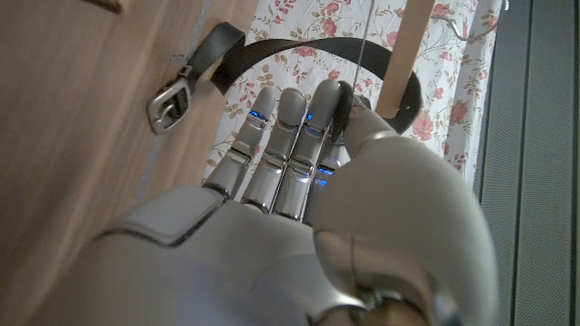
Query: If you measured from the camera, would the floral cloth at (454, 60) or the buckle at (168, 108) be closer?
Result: The buckle.
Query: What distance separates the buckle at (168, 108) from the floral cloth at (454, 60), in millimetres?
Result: About 922 mm.
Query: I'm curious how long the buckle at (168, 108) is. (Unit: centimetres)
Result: About 6.8 cm.
